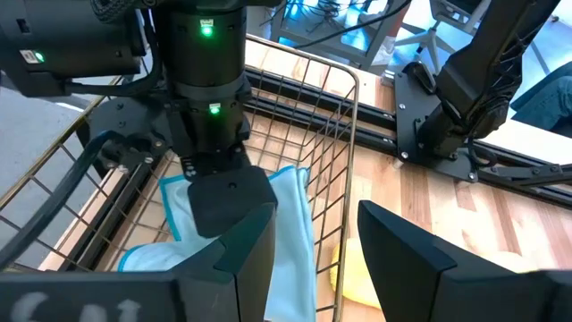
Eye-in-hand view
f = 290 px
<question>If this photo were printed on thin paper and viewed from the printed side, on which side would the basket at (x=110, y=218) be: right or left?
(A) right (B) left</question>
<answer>B</answer>
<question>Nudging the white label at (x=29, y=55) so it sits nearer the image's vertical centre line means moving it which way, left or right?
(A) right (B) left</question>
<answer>A</answer>
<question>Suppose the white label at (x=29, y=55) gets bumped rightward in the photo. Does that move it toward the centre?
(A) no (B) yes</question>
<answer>B</answer>
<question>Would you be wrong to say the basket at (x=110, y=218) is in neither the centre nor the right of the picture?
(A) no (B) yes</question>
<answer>A</answer>
